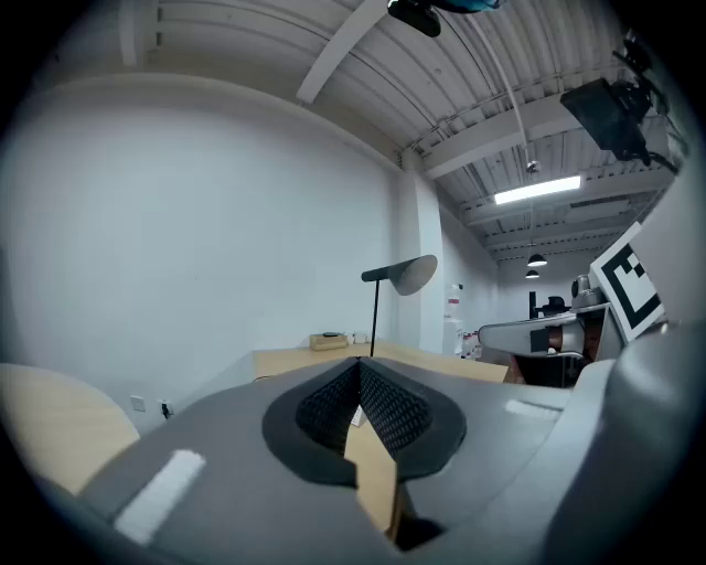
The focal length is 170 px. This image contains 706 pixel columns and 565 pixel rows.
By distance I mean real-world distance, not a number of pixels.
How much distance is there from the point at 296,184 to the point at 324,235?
16.59 inches

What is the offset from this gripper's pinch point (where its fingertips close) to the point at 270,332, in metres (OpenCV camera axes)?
(-0.506, 0.266, 0.816)

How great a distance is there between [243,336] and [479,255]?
5059 millimetres

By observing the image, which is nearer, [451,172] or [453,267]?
[451,172]

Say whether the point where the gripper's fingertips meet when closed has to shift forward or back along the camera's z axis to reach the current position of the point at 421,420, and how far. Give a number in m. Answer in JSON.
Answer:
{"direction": "back", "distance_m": 0.055}

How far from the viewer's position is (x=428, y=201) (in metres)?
1.723

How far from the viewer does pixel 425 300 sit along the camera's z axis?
4.930ft

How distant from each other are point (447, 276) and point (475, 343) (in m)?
1.603

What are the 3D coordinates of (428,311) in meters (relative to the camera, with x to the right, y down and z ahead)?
(0.738, 0.309, 1.530)

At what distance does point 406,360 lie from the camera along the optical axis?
872mm

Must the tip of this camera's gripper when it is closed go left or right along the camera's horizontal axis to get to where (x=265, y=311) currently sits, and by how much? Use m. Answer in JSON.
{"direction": "left", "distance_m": 0.530}

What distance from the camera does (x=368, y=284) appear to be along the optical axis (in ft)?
4.622

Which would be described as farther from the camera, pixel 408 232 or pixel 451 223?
pixel 451 223

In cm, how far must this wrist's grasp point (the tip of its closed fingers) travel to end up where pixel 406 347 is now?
117.8

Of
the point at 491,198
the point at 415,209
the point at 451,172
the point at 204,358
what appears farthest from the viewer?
the point at 491,198

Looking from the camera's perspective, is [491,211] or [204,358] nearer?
[204,358]

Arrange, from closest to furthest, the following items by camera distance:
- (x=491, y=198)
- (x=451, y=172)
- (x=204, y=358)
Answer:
(x=204, y=358) → (x=451, y=172) → (x=491, y=198)

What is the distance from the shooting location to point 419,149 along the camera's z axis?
66.75 inches

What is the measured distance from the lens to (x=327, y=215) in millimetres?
1193

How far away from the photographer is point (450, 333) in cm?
183.1

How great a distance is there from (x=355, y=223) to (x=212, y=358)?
1375mm

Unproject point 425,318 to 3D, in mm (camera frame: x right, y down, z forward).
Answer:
(686, 363, 1488)

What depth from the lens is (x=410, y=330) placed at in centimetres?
149.0

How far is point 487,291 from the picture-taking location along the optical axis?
4069 millimetres

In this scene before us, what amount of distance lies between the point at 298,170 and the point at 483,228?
15.034 ft

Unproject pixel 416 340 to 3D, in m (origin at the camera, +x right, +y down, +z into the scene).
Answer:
(0.588, 0.560, 1.440)

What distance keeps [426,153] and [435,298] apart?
5.938ft
